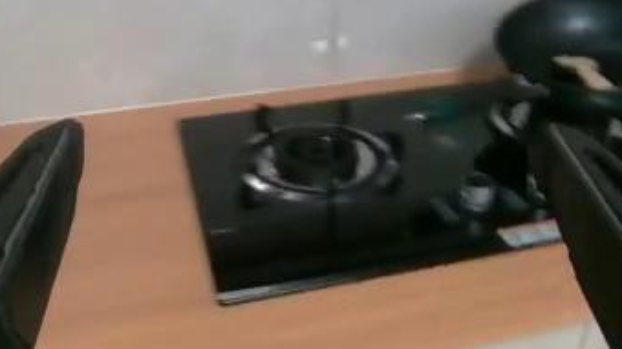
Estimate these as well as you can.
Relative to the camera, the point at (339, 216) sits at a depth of 27.2 inches.
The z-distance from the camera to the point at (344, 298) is 23.0 inches.
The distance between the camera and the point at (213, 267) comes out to 24.0 inches.
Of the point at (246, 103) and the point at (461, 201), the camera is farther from the point at (246, 103).
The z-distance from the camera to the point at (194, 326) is 21.6 inches.
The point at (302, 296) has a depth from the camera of 23.0 inches.
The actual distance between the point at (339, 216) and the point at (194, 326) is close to 8.7 inches.
